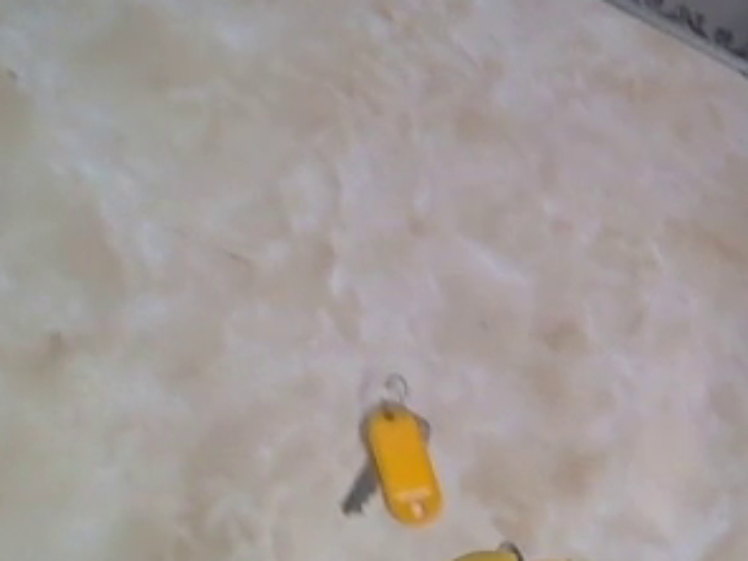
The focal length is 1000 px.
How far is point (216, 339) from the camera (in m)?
0.40
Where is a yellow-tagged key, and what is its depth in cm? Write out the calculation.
Position in the image: (392, 430)
Edges: (389, 395), (413, 524)
Size in the image = sqrt((413 - 389)**2 + (524 - 395)**2) = 131 px
Physical size ~ 5.4 cm
Depth = focal length * physical size / size in the image = 1000 * 5.4 / 131 = 41.2 cm
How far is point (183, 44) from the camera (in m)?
0.48
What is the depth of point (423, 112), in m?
0.52
